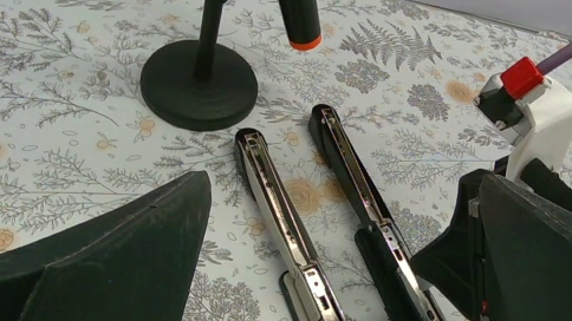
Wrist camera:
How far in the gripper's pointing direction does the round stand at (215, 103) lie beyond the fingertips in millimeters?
226

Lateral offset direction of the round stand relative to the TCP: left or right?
left

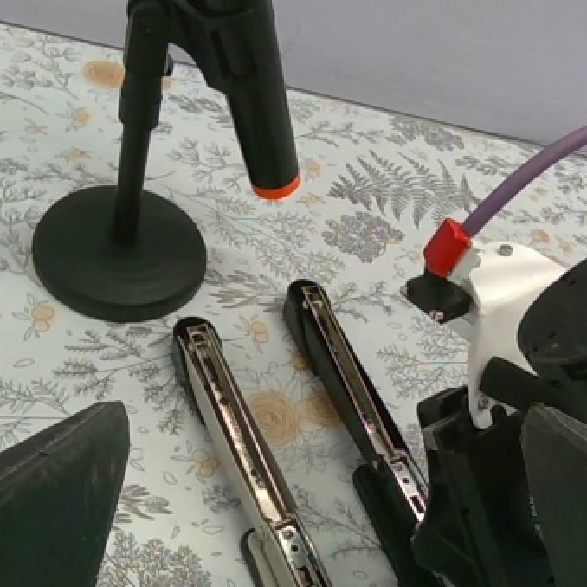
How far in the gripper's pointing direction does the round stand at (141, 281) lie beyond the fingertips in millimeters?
229

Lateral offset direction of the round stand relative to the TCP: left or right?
left

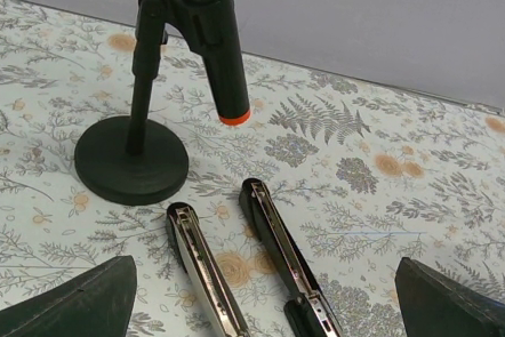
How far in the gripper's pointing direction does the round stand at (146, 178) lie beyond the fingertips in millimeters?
230

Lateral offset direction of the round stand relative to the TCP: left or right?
left

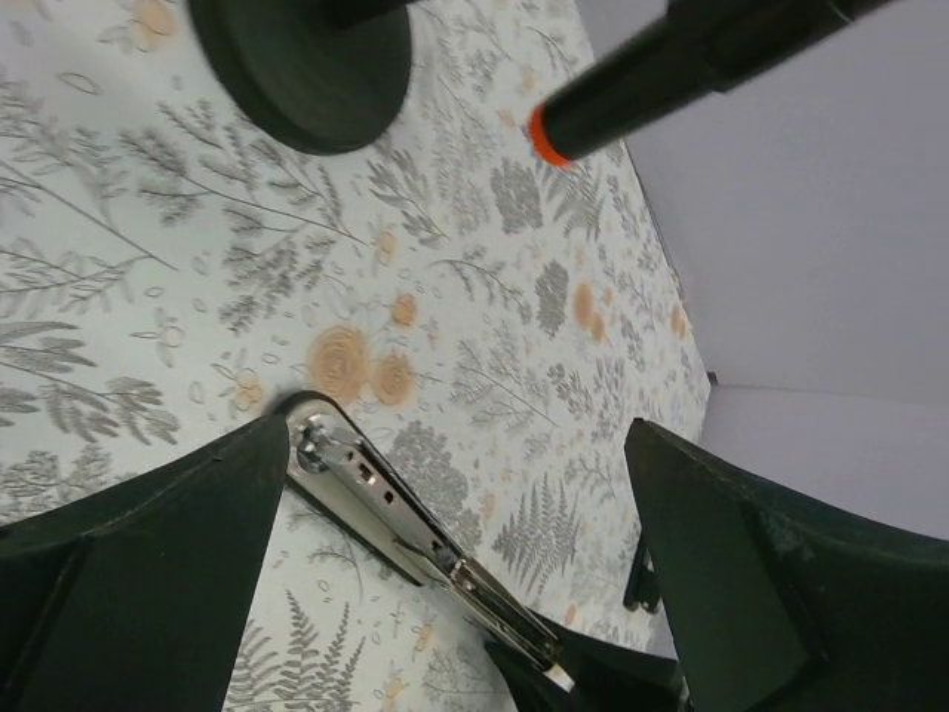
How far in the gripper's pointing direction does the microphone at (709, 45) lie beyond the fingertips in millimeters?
120

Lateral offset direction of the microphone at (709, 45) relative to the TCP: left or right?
right

